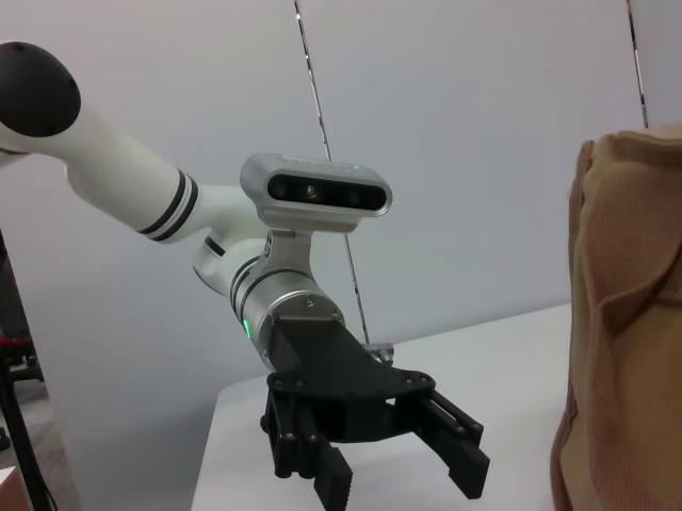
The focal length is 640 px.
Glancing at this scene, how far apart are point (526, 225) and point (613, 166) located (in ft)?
1.848

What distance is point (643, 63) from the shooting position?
2.609 ft

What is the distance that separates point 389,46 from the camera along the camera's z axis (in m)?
0.767

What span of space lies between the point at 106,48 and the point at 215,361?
38.2 cm

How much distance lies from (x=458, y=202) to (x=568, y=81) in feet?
0.653

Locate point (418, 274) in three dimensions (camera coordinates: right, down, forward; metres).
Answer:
(0.087, 0.021, 0.802)

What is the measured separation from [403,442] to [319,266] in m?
0.297

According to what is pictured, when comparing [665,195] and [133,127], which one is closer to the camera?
[665,195]

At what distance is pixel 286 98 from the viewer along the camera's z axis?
0.759 meters

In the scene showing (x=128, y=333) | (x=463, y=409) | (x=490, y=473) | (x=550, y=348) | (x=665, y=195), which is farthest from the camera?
(x=128, y=333)

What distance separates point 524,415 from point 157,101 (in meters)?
0.521

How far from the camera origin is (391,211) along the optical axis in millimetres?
789

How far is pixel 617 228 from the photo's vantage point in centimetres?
25.6

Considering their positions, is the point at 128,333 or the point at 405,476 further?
the point at 128,333

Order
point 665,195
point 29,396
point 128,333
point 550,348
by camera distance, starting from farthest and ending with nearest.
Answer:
point 29,396
point 128,333
point 550,348
point 665,195

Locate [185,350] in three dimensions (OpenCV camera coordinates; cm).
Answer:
(-19.6, 11.3, 78.0)

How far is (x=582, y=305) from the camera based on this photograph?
269mm

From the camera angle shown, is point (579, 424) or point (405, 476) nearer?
point (579, 424)

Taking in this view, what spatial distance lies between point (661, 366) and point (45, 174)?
0.685 m

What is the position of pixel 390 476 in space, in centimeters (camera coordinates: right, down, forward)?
(3.2, 16.7, 49.3)

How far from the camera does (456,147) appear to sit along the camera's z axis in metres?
0.789

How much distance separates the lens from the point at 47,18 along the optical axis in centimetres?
72.2

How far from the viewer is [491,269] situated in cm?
81.2
